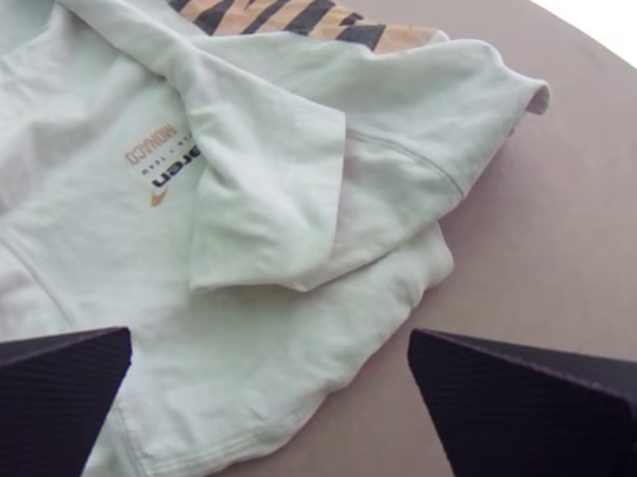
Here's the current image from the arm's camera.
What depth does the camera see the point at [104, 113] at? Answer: 0.253 meters, roughly.
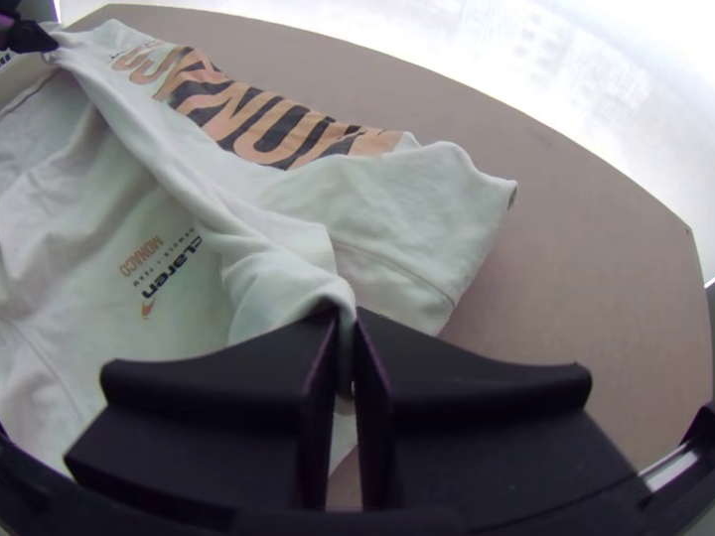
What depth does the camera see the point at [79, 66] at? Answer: 0.227 meters, roughly.
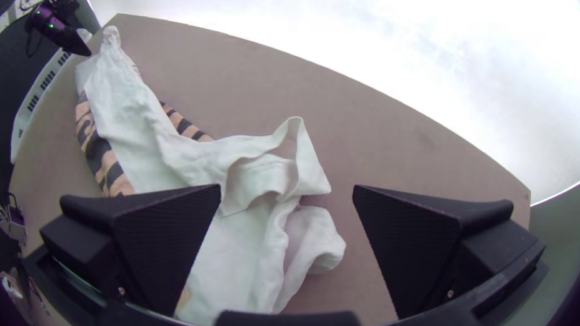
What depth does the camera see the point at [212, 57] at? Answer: 0.298 meters, roughly.
